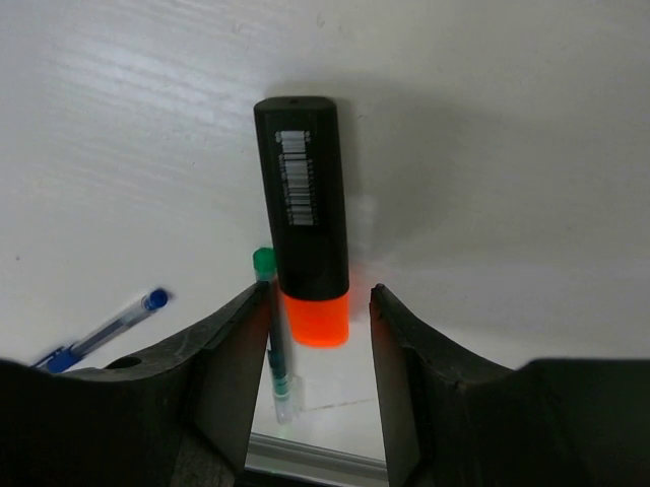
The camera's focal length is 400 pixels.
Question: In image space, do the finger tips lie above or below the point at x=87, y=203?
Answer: Below.

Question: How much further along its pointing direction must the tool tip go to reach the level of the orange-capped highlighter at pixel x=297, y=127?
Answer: About 1.3 centimetres.

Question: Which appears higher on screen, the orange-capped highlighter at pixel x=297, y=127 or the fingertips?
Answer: The orange-capped highlighter at pixel x=297, y=127.

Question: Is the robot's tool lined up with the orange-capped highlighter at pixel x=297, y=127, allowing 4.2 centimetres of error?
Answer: No.

